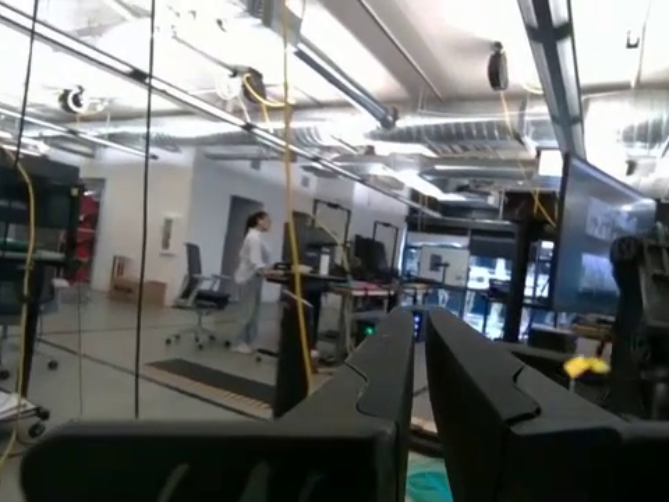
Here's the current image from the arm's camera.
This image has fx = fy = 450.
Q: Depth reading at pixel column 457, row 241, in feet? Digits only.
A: 16.2
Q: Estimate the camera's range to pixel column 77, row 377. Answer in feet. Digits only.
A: 12.1
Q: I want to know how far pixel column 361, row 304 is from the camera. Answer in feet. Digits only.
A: 16.6
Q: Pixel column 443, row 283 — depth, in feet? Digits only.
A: 15.9
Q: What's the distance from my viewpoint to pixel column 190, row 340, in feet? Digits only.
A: 17.2
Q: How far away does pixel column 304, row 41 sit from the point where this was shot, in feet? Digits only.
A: 11.3
